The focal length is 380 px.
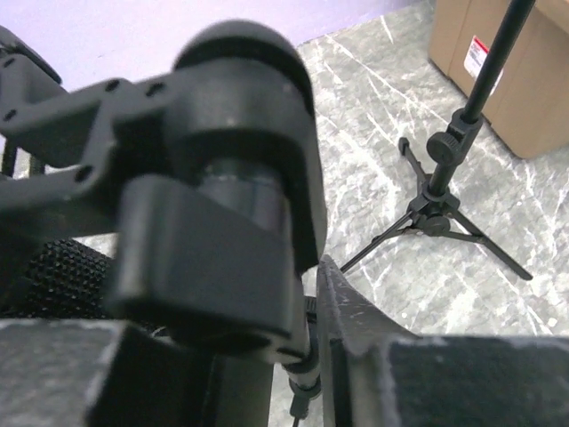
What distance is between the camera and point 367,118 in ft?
1.480

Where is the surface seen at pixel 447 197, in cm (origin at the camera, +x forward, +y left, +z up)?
(30.1, -13.3, 1.3)

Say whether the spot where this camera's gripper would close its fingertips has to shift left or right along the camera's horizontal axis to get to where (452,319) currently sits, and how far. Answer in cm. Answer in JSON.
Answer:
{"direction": "right", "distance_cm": 14.0}

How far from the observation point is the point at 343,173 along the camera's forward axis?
0.413 metres

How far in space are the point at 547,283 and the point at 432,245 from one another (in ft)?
0.351

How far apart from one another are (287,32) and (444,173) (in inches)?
13.41

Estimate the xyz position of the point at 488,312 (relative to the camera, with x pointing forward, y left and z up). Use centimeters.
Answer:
(32.2, -18.0, -8.7)

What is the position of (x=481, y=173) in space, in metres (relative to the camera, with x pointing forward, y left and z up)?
(0.396, -0.212, 0.043)

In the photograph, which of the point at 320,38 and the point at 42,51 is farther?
the point at 320,38

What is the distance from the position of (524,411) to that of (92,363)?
3.7 cm

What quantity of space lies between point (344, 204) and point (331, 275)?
0.284 m

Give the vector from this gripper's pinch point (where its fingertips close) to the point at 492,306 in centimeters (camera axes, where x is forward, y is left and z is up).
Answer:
(17.6, -17.8, -6.4)

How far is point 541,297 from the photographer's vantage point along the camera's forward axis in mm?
324

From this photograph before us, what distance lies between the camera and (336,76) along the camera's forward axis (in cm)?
49.3

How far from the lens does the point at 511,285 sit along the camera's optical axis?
0.333 metres

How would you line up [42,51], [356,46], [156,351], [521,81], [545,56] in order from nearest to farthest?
[156,351]
[545,56]
[521,81]
[42,51]
[356,46]

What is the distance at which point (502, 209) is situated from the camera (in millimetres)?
372

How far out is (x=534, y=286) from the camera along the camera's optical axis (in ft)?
1.081

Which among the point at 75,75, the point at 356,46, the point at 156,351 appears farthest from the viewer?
the point at 356,46

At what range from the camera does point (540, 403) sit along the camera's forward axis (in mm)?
30

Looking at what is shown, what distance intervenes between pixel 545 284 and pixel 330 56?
0.376m

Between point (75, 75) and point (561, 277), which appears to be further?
point (75, 75)

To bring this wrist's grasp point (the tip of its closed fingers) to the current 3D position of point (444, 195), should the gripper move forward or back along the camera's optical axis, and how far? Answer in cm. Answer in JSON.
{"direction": "forward", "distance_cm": 15.2}

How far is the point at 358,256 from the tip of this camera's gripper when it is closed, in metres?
0.189

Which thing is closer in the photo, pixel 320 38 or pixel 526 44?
pixel 526 44

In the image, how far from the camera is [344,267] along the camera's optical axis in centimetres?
33.3

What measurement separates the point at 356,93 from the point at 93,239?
0.339 metres
